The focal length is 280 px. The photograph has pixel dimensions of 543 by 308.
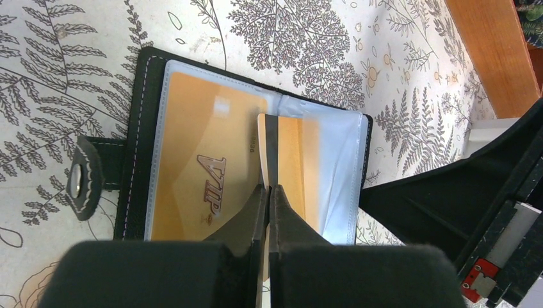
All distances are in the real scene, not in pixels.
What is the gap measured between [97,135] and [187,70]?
0.05m

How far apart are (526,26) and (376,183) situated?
24.7 centimetres

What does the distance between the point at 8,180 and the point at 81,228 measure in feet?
0.10

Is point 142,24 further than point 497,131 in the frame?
No

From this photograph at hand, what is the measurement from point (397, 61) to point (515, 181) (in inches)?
5.71

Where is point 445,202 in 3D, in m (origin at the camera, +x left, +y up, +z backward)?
(-0.099, -0.026, -0.156)

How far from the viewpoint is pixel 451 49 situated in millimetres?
295

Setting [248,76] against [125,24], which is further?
[248,76]

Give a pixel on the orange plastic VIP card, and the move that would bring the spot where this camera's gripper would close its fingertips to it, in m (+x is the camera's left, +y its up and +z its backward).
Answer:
(198, 160), offset (0.033, 0.017, 0.018)

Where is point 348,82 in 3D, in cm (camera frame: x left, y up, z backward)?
(-5.5, 5.4, -20.0)

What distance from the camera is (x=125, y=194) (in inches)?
4.60

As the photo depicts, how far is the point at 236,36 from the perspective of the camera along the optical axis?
14.7cm

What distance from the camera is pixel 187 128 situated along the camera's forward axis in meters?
0.13

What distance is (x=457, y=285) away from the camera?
3.1 centimetres

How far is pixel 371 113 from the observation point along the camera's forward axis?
0.712 ft

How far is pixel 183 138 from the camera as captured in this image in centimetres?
12.8

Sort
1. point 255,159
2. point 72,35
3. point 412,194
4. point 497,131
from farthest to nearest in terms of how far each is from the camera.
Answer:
point 497,131 > point 412,194 > point 255,159 > point 72,35

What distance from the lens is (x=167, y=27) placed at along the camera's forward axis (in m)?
0.13

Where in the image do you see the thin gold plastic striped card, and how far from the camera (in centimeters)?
(272, 151), 15.0 centimeters
